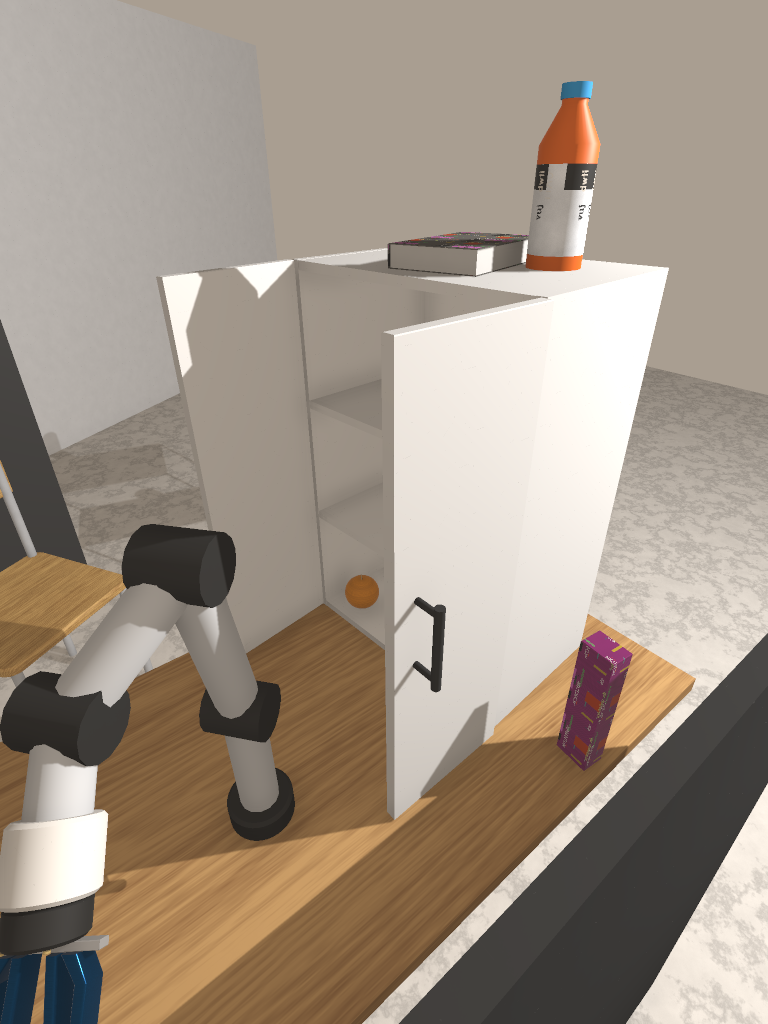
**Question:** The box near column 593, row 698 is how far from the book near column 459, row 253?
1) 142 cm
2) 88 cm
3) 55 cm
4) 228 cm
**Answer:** 3) 55 cm

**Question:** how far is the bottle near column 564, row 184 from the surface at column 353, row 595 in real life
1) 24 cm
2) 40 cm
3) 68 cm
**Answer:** 3) 68 cm

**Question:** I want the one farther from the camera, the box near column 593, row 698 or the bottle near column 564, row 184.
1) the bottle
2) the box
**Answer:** 2) the box

